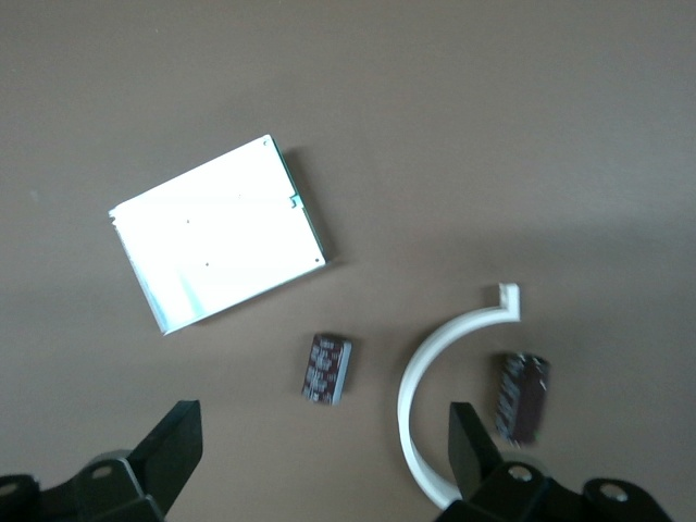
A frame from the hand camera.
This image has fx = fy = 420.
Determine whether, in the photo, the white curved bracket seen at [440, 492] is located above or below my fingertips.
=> Below.
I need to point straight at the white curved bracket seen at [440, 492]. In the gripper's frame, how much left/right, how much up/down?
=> Right 77 mm, then down 121 mm.
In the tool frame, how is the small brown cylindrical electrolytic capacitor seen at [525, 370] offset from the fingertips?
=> Right 135 mm, then down 25 mm, then forward 135 mm.
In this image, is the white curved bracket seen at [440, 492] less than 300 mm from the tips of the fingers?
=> Yes.
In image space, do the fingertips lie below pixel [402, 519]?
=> No.
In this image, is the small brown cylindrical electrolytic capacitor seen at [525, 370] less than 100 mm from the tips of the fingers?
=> No.
